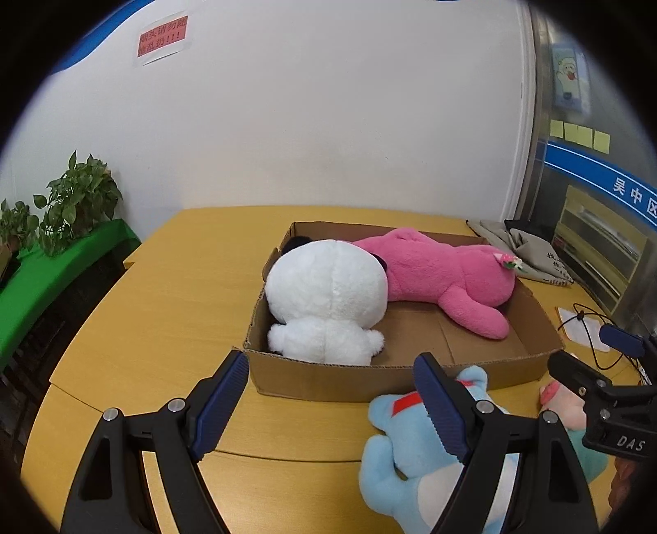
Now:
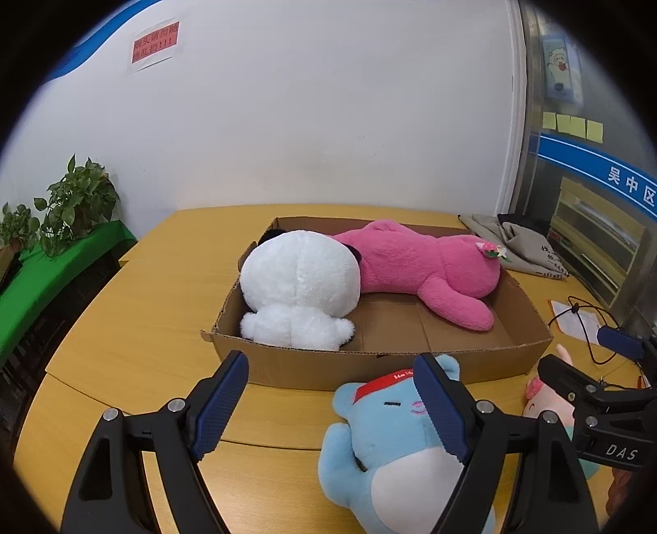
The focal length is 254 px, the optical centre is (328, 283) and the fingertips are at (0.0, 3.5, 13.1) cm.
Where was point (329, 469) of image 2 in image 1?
[371, 480]
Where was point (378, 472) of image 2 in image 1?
[424, 480]
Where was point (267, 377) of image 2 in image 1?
[302, 392]
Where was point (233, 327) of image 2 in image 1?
[261, 341]
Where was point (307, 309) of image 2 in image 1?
[342, 322]
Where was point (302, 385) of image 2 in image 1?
[336, 399]
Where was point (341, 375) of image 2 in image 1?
[376, 388]
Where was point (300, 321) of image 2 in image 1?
[335, 335]
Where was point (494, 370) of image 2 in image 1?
[510, 377]
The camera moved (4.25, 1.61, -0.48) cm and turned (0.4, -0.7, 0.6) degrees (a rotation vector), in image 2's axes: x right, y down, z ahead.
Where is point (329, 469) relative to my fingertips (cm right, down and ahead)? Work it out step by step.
Same point in image 1: (371, 480)
Lens distortion: too large to triangulate
Depth by eye ~ 17.7 cm
Right of the camera ~ 0.1 cm
Down from the camera ~ 16.2 cm
Offset = (right, down, depth) - fingertips = (0.1, 16.2, 17.7) - (0.0, 3.5, 13.1) = (0.1, 12.7, 4.6) cm
Would closing now pinch that exact spot? no
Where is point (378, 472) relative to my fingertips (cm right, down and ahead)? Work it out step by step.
Same point in image 1: (424, 480)
Lens distortion: too large to triangulate
Depth by eye ~ 15.0 cm
Right of the camera ~ 3.8 cm
Down from the camera ~ 14.3 cm
Offset = (right, down, depth) - fingertips = (3.8, 14.3, 15.0) - (0.0, 3.5, 13.1) = (3.8, 10.8, 1.9) cm
Would closing now pinch that exact spot? no
